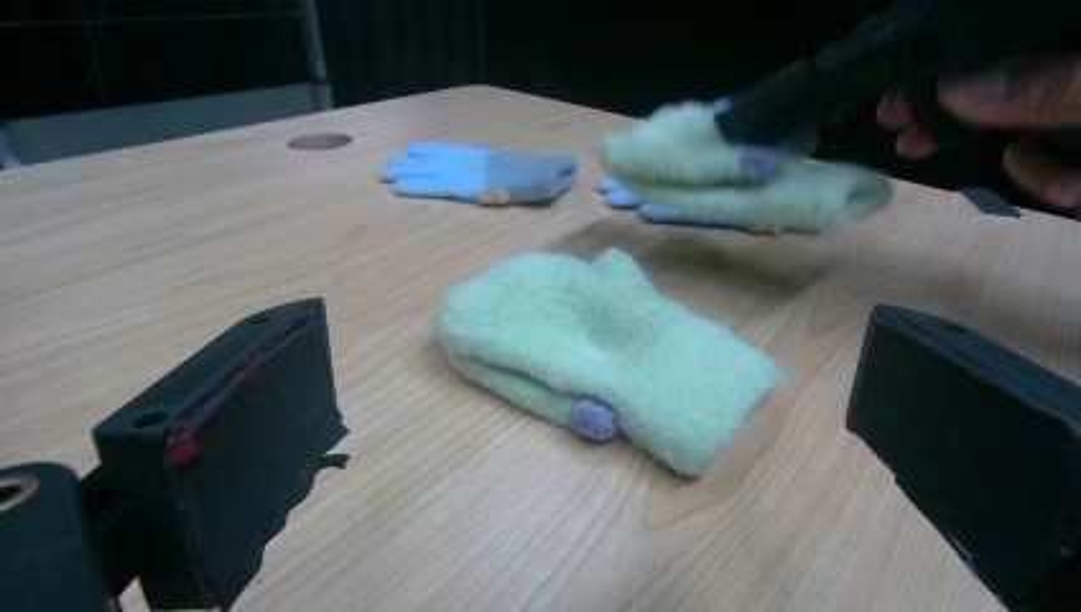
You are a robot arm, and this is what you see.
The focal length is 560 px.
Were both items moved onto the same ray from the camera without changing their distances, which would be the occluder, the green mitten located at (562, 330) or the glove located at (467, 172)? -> the green mitten
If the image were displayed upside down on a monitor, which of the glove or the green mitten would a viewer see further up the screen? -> the green mitten
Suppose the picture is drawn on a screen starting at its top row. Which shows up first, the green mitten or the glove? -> the glove
